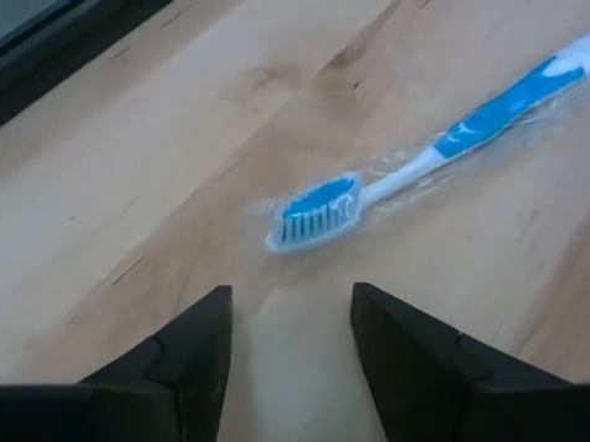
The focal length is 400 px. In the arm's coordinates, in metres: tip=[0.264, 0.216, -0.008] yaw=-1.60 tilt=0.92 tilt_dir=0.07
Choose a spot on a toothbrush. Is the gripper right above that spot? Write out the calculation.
Toothbrush: pixel (322, 210)
Going straight down, the gripper lands at: (298, 303)
Gap right in the image: about 0.008 m
Gap up in the image: about 0.023 m
Image right, in the arm's axes = (cos(yaw), sin(yaw)) = (cos(-1.60), sin(-1.60)) = (-0.029, -1.000)
Image up, in the arm's axes = (-sin(yaw), cos(yaw)) = (1.000, -0.029)
Move = gap right * image right + gap up * image up = 0.008 * (-0.029, -1.000) + 0.023 * (1.000, -0.029) = (0.023, -0.009) m
Goal = tip + move = (0.264, 0.216) + (0.023, -0.009) = (0.287, 0.207) m
Distance to move = sqrt(0.023^2 + (-0.009)^2) = 0.025 m
Lined up (within 0.02 m)? 0.025 >= 0.02, so no
